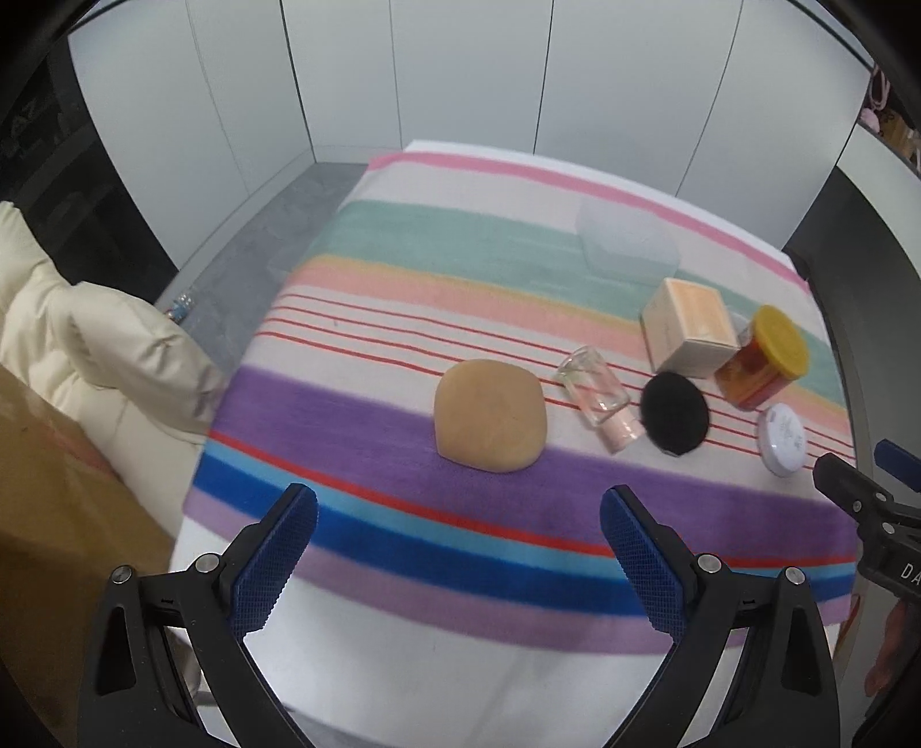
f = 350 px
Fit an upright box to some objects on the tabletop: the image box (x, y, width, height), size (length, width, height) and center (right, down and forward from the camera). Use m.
beige rounded pad: [434, 360, 113, 113]; [0.059, 0.058, 0.016]; [0.017, 0.024, 0.192] m
clear glass bottle: [555, 346, 90, 105]; [0.060, 0.027, 0.022]; [0.080, 0.016, 0.193] m

